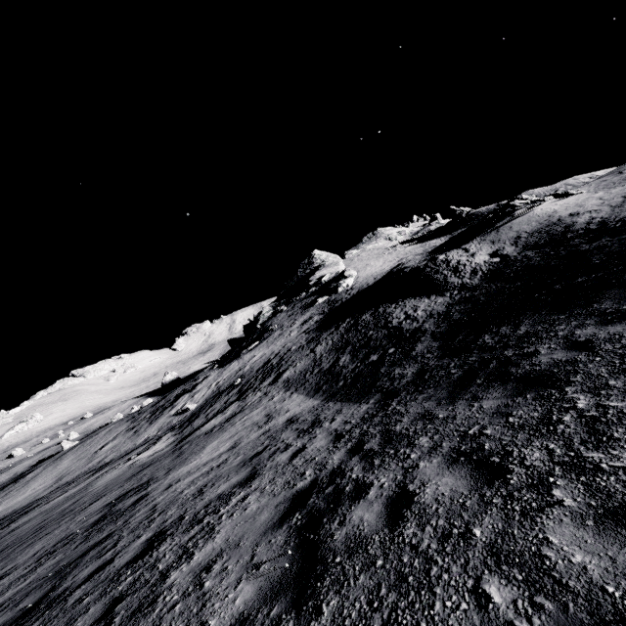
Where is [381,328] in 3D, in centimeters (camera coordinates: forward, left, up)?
(1738, -383, -84)

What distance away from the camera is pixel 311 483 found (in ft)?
17.4

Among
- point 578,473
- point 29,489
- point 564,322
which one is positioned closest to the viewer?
point 578,473

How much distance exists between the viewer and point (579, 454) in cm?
287

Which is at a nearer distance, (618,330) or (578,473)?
(578,473)

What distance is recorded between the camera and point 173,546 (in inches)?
205

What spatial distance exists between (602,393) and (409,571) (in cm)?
303

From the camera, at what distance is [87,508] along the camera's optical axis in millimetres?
11117

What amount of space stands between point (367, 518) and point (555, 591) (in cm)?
197

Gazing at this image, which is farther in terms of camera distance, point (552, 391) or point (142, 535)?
point (142, 535)

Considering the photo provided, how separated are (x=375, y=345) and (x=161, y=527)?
36.9 feet

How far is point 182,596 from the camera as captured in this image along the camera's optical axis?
12.3 ft

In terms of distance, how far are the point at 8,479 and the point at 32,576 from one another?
152 feet

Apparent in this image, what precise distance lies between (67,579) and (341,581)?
6365 millimetres

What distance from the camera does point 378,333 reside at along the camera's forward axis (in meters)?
17.0

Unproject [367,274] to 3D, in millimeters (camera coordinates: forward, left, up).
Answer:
(47031, -8157, 5805)

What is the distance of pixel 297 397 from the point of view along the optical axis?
14.4m

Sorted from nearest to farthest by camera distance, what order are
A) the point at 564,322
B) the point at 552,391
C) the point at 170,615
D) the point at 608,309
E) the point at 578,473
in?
the point at 578,473
the point at 170,615
the point at 552,391
the point at 608,309
the point at 564,322

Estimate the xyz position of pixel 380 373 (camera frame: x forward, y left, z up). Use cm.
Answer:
(1112, -238, -214)

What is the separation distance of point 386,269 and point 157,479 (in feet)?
124

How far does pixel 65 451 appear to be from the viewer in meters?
35.8

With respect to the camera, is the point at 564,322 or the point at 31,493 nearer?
the point at 564,322

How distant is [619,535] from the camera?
2.02 metres
